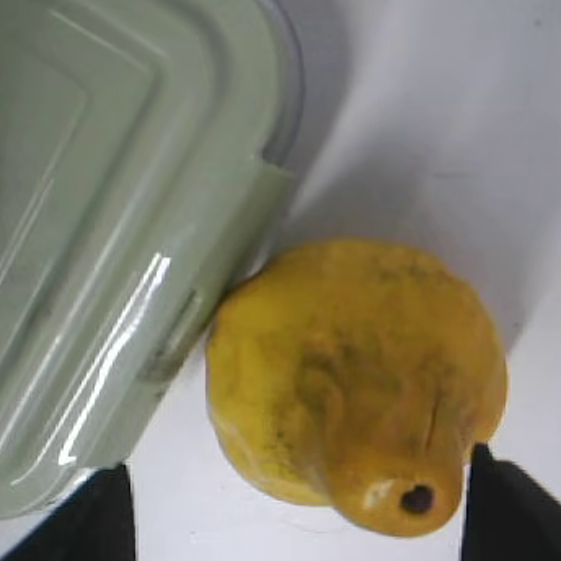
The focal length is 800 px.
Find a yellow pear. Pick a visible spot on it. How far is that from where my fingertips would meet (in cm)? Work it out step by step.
Where the fingertips would meet: pixel (299, 513), depth ≈ 12.1 cm
Yellow pear: pixel (356, 359), depth ≈ 16.5 cm
Ahead = object depth - fingertip depth = 16.5 - 12.1 = 4.4 cm
Right of the fingertips ≈ 1.1 cm
Down from the fingertips ≈ -2.3 cm
Straight-line distance = √(ahead² + right² + down²) = √(4.4² + 1.1² + (-2.3)²) = 5.1 cm
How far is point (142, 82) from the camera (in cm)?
16.7
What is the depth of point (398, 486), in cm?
14.5
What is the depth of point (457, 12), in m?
0.21
